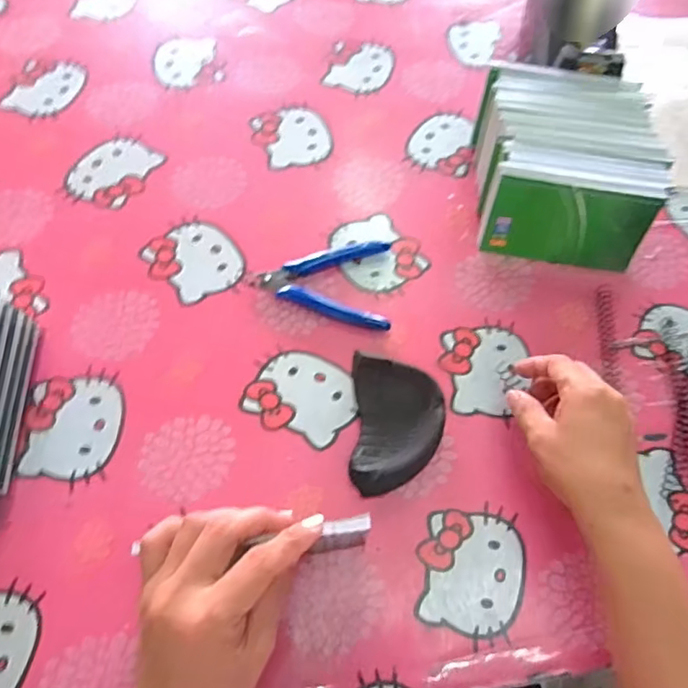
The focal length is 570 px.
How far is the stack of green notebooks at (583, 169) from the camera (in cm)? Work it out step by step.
Opposite edges: (570, 71), (570, 266)
Physical size across the line of sight ≈ 17.2 cm
Size in pixels = 266 - 71 = 195 px
Distance = focal length × physical size / size in pixels = 570 × 17.2 / 195 = 50.3 cm
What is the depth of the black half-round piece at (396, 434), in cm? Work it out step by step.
Opposite edges: (376, 356), (371, 498)
Physical size across the line of sight ≈ 10.5 cm
Size in pixels = √((376 - 371)² + (498 - 356)²) = 142 px
Distance = focal length × physical size / size in pixels = 570 × 10.5 / 142 = 42.1 cm
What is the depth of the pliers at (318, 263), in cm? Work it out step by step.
Opposite edges: (254, 279), (390, 328)
Physical size across the line of sight ≈ 12.4 cm
Size in pixels = √((390 - 254)² + (328 - 279)²) = 145 px
Distance = focal length × physical size / size in pixels = 570 × 12.4 / 145 = 48.7 cm
